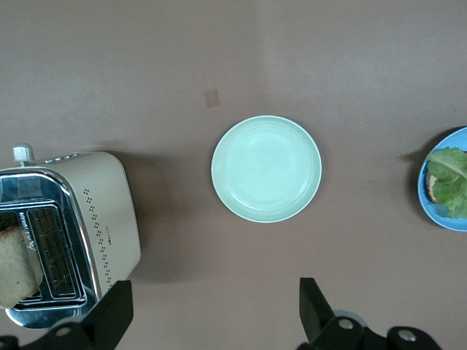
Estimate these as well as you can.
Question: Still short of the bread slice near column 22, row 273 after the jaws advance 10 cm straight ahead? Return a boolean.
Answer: true

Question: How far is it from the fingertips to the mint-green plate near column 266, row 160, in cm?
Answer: 37.8 cm

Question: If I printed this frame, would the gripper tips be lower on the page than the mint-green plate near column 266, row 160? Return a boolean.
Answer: true

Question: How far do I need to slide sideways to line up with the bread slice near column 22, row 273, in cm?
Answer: left by 29.3 cm

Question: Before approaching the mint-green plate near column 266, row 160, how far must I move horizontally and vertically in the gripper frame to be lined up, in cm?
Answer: right by 6.7 cm / up by 6.4 cm

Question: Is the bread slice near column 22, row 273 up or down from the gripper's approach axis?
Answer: down

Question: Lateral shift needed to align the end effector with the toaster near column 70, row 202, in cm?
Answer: left by 21.1 cm

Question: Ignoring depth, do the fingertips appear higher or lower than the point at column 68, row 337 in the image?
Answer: higher

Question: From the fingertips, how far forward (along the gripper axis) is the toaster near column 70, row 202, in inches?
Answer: 8.4 in

